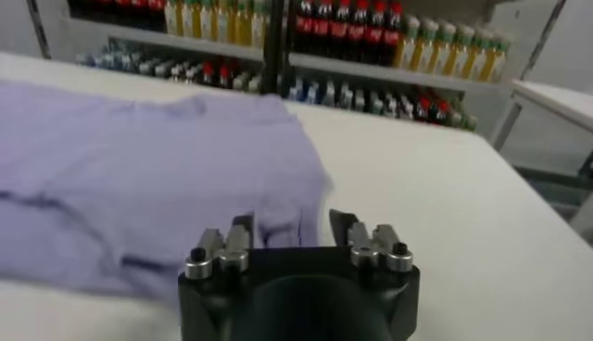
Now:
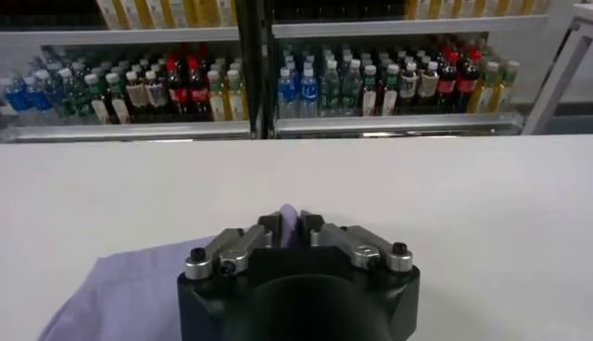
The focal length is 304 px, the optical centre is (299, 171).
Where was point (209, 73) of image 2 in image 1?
[235, 81]
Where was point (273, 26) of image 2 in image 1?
[290, 55]
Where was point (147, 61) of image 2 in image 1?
[189, 63]
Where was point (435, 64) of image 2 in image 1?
[411, 107]
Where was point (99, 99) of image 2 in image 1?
hidden
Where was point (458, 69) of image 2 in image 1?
[429, 114]
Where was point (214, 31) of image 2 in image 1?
[245, 51]
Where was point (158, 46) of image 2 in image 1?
[200, 55]
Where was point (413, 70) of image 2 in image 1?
[393, 108]
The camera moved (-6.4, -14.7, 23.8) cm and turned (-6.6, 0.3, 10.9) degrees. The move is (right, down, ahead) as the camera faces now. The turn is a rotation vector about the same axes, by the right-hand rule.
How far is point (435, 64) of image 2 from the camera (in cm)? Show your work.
Match in image 1: (411, 107)
Lens distortion: small
With the camera's turn undone = (411, 107) rotated by (6.6, -0.3, -10.9) degrees = (395, 49)
Parallax in x = 395 - 435 = -40 px
Pixels from centre = 395 - 299 = 96 px
Depth = (focal length · move right - pixels from centre · move ahead) / parallax = (304 · (-6.4) - 96 · 23.8) / (-40) = (-1945.6 - 2284.8) / (-40) = -4230.4 / (-40) = 105.8 cm
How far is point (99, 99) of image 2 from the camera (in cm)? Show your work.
Match in image 1: hidden, so can't triangulate
Depth by eye ≈ 109.5 cm
